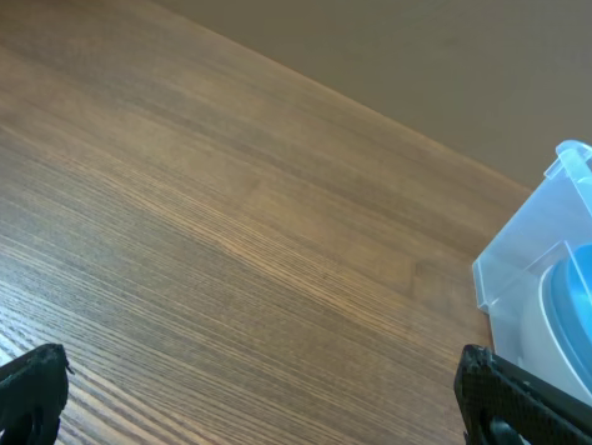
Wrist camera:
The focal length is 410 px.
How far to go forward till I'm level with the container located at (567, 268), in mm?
The container located at (567, 268) is 161 millimeters ahead.
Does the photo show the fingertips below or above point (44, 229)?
The fingertips appear below point (44, 229) in the photo.
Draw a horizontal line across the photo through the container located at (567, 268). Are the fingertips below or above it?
In the photo, the fingertips are below the container located at (567, 268).
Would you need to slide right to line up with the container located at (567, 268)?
Yes.
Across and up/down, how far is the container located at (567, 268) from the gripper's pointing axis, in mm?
The gripper should go 207 millimeters right and 77 millimeters down.
